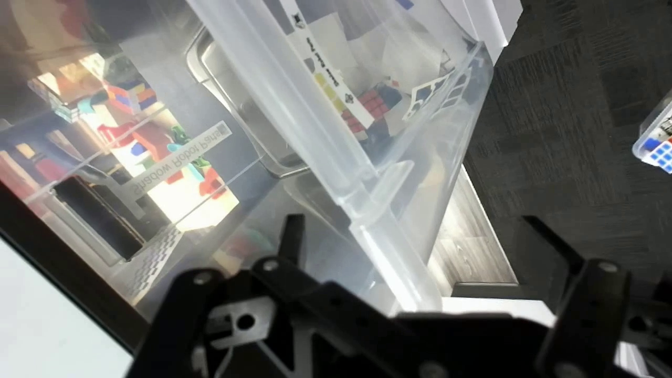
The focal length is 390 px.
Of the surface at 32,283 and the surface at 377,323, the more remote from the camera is the surface at 32,283.
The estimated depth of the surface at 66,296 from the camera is 21cm.
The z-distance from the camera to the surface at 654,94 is 113cm.
